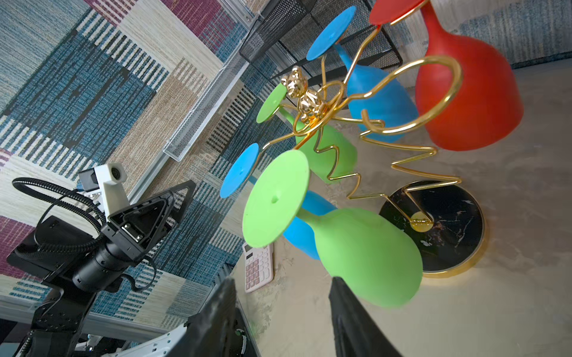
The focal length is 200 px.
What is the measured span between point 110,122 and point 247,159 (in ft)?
1.865

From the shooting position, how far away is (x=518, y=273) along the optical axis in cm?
24.7

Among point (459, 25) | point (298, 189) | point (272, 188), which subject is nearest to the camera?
point (298, 189)

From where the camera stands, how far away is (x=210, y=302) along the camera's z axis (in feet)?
0.251

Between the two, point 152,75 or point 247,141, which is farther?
point 247,141

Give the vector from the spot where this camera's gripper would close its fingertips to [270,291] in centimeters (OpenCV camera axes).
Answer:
(-3.2, 24.0, 44.7)

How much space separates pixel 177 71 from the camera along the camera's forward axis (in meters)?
0.636

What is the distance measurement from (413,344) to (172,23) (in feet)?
2.952

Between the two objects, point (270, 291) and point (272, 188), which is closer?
point (272, 188)

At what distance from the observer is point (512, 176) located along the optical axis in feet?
0.972

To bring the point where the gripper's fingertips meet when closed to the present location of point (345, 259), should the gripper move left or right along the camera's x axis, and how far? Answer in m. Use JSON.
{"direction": "right", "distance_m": 0.054}

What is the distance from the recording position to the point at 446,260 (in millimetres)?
289

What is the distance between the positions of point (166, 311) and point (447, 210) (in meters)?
0.894

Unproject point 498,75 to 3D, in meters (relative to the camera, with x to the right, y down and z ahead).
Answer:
(0.200, -0.088, 0.187)

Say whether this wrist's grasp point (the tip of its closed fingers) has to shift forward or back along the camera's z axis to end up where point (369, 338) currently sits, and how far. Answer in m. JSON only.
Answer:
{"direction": "back", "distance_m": 0.033}

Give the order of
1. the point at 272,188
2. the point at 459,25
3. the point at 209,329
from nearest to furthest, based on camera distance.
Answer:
the point at 209,329
the point at 272,188
the point at 459,25

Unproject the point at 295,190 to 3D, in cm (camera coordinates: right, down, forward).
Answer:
(0.8, 0.9, 13.3)

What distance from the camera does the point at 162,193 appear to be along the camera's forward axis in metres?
0.283

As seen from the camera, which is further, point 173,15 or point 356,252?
point 173,15

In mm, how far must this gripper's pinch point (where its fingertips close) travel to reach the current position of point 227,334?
27

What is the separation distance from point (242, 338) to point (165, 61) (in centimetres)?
76.9

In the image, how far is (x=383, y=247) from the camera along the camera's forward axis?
0.573 feet

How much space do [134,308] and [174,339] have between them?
37.2 centimetres

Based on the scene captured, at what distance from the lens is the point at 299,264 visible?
0.514 meters

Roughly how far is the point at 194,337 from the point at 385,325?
36.6cm

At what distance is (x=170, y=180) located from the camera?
67.3 centimetres

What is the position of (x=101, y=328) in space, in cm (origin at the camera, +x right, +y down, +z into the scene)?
(-55.7, 43.7, 61.6)
